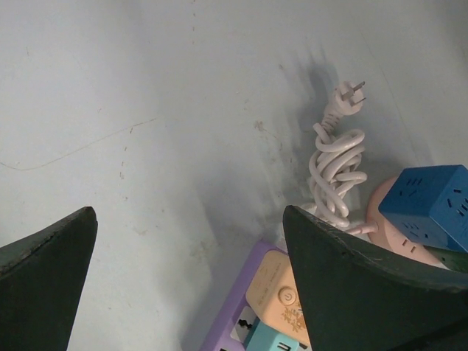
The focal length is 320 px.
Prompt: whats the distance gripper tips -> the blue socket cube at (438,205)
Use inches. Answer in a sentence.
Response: The blue socket cube at (438,205) sits 9.8 inches from the gripper's fingertips.

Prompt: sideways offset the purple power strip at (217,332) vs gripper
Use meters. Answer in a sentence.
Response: The left-right offset of the purple power strip at (217,332) with respect to the end effector is 0.025 meters right.

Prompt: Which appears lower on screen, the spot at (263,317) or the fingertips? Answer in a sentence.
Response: In the picture, the spot at (263,317) appears lower than the fingertips.

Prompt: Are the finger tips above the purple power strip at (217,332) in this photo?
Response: Yes.

